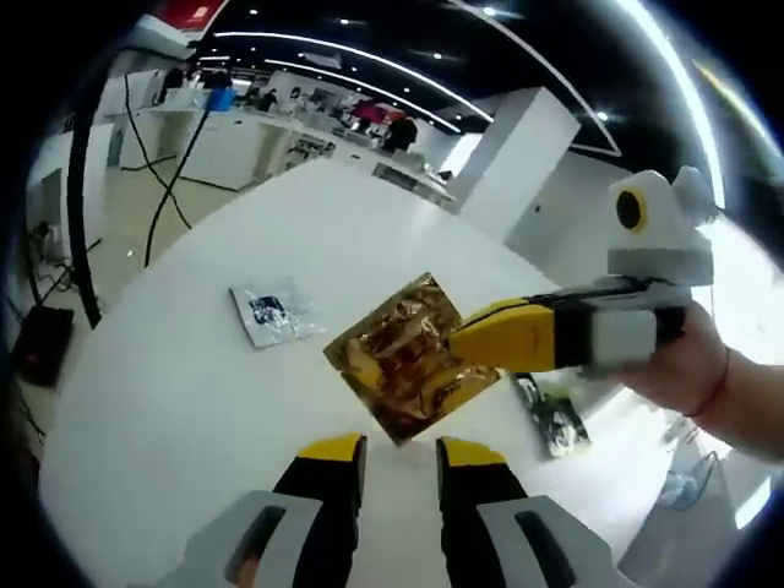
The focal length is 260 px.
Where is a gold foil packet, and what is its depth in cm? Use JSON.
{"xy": [393, 358], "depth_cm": 12.0}
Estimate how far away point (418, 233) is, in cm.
50.1
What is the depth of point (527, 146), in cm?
203.2
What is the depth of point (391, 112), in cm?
347.9
